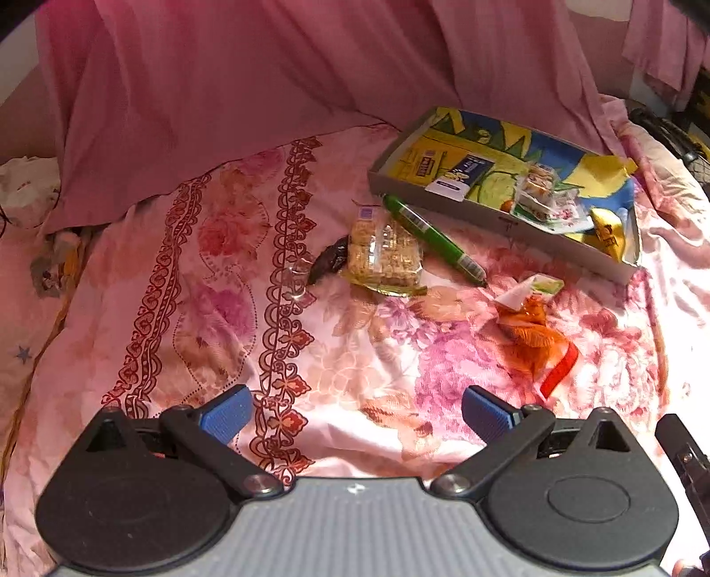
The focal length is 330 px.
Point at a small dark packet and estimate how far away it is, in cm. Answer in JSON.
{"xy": [333, 257], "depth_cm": 34.5}
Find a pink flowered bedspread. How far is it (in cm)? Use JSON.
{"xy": [181, 311], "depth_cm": 32.3}
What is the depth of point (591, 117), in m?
0.439
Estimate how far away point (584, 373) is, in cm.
25.8
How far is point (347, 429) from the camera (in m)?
0.228
